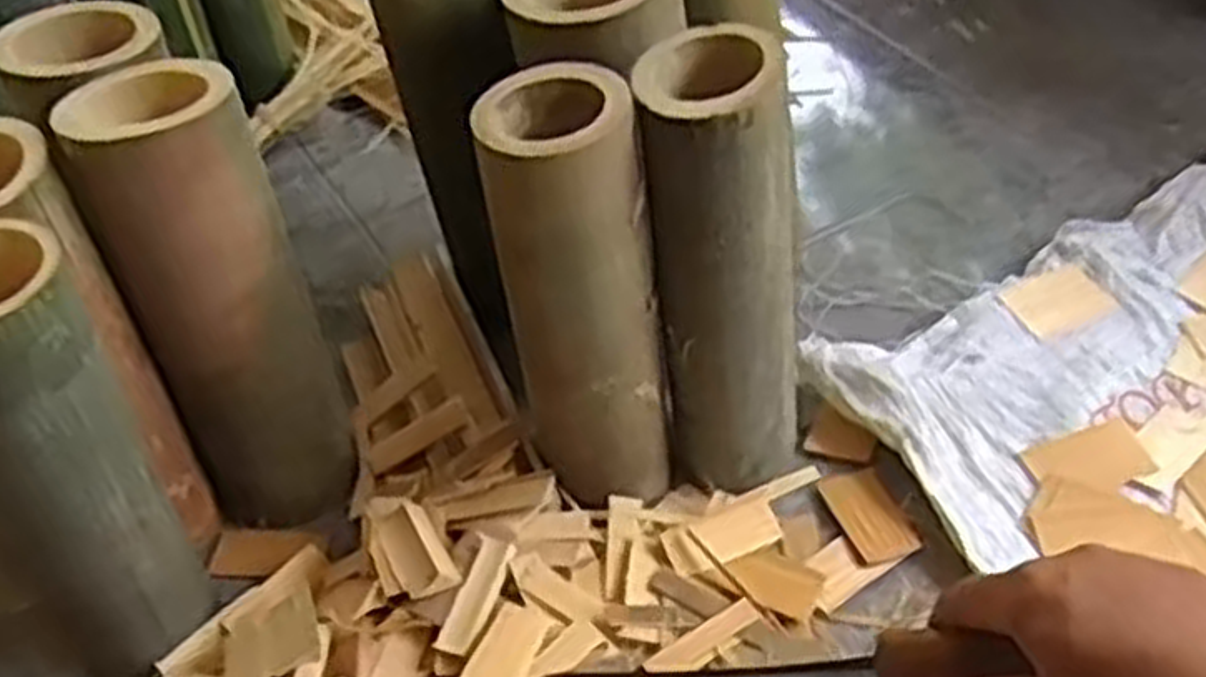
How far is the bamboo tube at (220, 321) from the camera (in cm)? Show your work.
Endpoints: (128, 67), (300, 526)
Real size ~ 28.9 cm
Size in the image = sqrt((300 - 128)**2 + (526 - 67)**2) = 490 px
Focal length ~ 1230 px
Distance from the camera = focal length * real size / size in the image = 1230 * 28.9 / 490 = 72.5 cm
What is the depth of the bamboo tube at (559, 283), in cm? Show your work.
Endpoints: (540, 65), (602, 504)
Real size ~ 25.2 cm
Size in the image = sqrt((602 - 540)**2 + (504 - 65)**2) = 443 px
Distance from the camera = focal length * real size / size in the image = 1230 * 25.2 / 443 = 70.0 cm
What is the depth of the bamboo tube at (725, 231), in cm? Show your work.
Endpoints: (698, 27), (753, 490)
Real size ~ 27.1 cm
Size in the image = sqrt((753 - 698)**2 + (490 - 27)**2) = 466 px
Distance from the camera = focal length * real size / size in the image = 1230 * 27.1 / 466 = 71.5 cm
